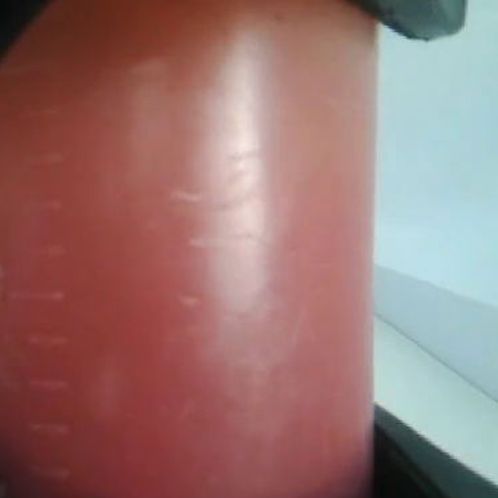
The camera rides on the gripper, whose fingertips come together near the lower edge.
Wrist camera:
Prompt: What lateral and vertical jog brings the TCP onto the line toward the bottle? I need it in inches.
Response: left: 0.1 / up: 1.6

